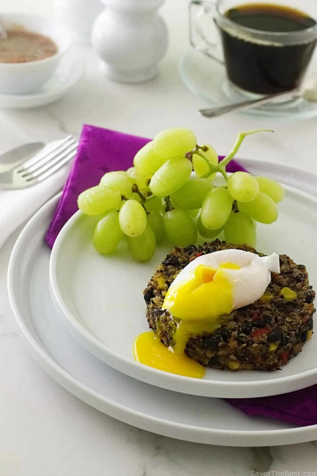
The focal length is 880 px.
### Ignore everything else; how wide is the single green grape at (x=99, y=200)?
1.7 centimetres

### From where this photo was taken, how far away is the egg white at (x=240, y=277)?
47.0 centimetres

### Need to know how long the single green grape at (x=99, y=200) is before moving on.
2.6 centimetres

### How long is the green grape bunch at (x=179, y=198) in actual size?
12.4 centimetres

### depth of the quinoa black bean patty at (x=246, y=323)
46.3 centimetres

